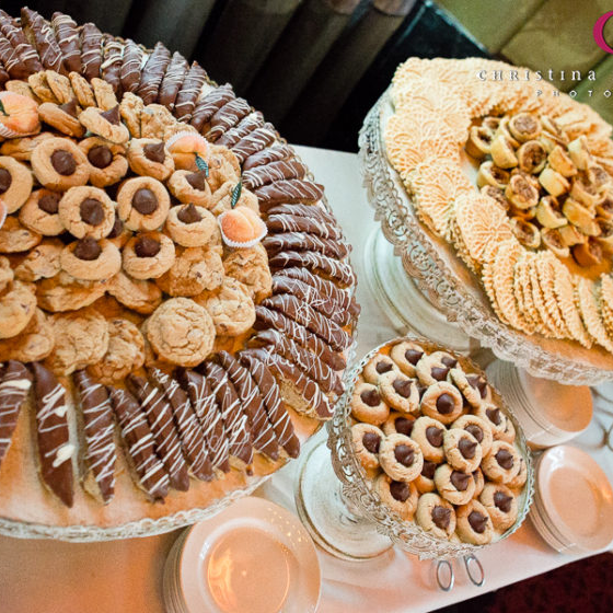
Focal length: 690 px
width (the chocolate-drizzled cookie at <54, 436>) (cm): 2.4
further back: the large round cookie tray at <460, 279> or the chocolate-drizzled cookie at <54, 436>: large round cookie tray
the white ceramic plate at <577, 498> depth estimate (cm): 89.3
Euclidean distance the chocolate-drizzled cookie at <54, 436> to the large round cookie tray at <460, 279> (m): 0.448
